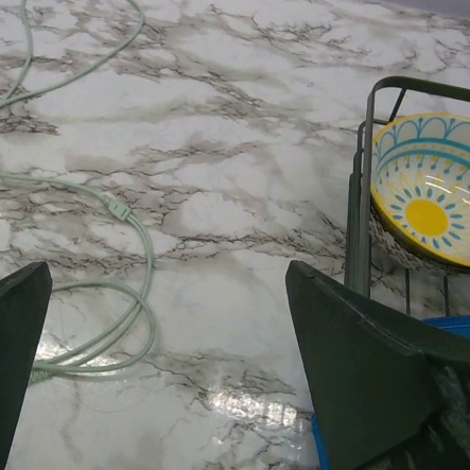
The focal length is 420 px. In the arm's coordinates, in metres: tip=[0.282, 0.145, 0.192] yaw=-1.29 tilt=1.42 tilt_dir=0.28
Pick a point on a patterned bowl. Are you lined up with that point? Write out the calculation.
Patterned bowl: at (441, 189)
Spot straight below the gripper: (169, 374)
Gap right in the picture ≈ 0.209 m
Gap up in the picture ≈ 0.122 m
Picture right, in the arm's axes = (cos(yaw), sin(yaw)) = (cos(-1.29), sin(-1.29)) = (0.277, -0.961)
Picture up, in the arm's axes = (-sin(yaw), cos(yaw)) = (0.961, 0.277)
Move = gap right · picture right + gap up · picture up = 0.209 · (0.277, -0.961) + 0.122 · (0.961, 0.277) = (0.175, -0.167) m
Goal = tip + move = (0.282, 0.145) + (0.175, -0.167) = (0.457, -0.022) m
Length of the move = √(0.175² + (-0.167)²) = 0.242 m
Lined up (within 0.02 m)? 0.242 ≥ 0.02, so no
